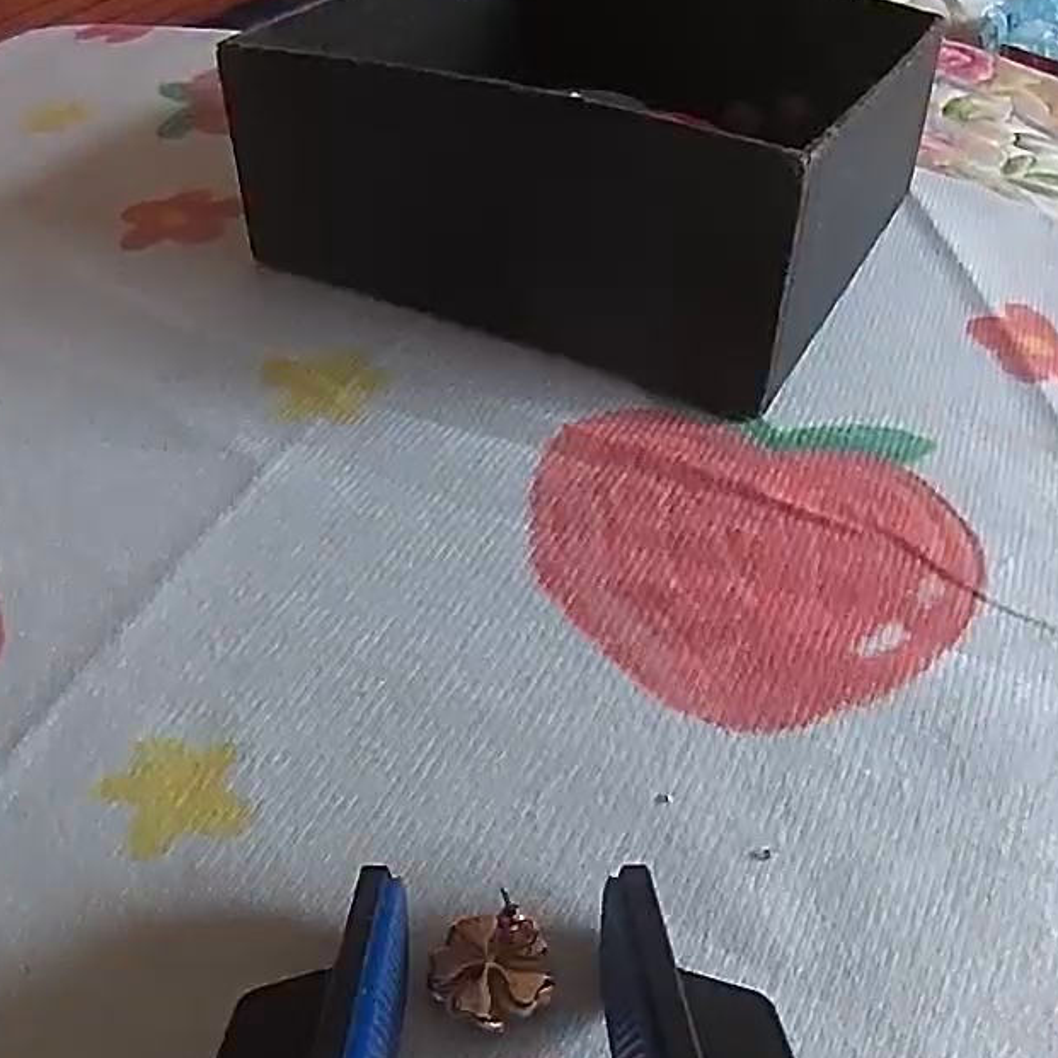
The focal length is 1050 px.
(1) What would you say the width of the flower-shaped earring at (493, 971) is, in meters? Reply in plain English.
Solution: To grasp the flower-shaped earring at (493, 971), the gripper must open about 0.015 m.
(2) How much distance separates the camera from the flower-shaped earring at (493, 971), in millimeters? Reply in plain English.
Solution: The camera is separated from the flower-shaped earring at (493, 971) by 121 mm.
